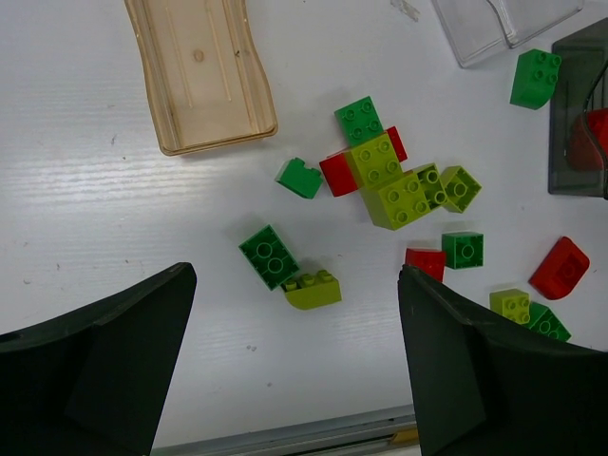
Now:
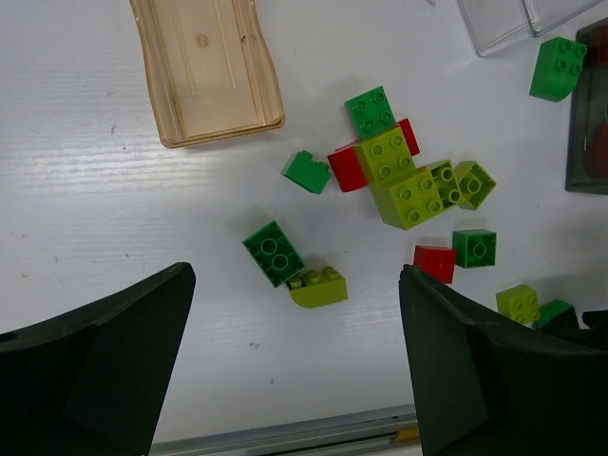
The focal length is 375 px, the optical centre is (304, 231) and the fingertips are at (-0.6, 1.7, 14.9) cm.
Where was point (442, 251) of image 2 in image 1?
[432, 253]
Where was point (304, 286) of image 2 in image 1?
[299, 288]
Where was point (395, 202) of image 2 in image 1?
[384, 204]
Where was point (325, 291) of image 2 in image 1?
[319, 292]
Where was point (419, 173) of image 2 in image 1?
[406, 176]
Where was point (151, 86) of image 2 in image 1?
[151, 99]
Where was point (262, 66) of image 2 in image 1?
[256, 79]
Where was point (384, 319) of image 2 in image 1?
[378, 321]
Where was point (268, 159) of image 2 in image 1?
[262, 166]
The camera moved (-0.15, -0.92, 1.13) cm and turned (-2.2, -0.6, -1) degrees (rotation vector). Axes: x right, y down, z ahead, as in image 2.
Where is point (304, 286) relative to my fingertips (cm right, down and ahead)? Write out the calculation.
In image 1: (299, 288)
Lens distortion: small
Without the rotation = (299, 288) rotated by (2.2, 0.6, 1) degrees = (302, 273)
Shift in y = 273 - 286 = -13 px
Pixels from centre = 273 - 231 = 42 px
Depth = (focal length * move down - pixels from centre * move ahead) / shift = (375 * (-0.92) - 42 * 1.13) / (-13) = (-345 - 47.46) / (-13) = -392.46 / (-13) = 30.2 cm
Right of the camera = (x - centre x) * depth / focal length = (304 - 304) * 30.2 / 375 = 0.0 cm
Down from the camera = (y - centre y) * depth / focal length = (286 - 231) * 30.2 / 375 = 4.4 cm
From the fingertips = (right, down, depth) - fingertips = (0.0, 4.4, 30.2) - (-0.6, 1.7, 14.9) = (0.6, 2.7, 15.3) cm
Is that point where the fingertips would close? no
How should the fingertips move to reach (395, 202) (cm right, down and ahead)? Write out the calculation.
In image 1: (384, 204)
Lens distortion: small, but the parallax is too slight for a reliable depth
Depth by eye ≈ 24.8 cm
Right of the camera = (x - centre x) * depth / focal length = (395 - 304) * 24.8 / 375 = 6.0 cm
Down from the camera = (y - centre y) * depth / focal length = (202 - 231) * 24.8 / 375 = -1.9 cm
From the fingertips = (right, down, depth) - fingertips = (6.0, -1.9, 24.8) - (-0.6, 1.7, 14.9) = (6.6, -3.6, 9.9) cm
Is that point where the fingertips would close? no
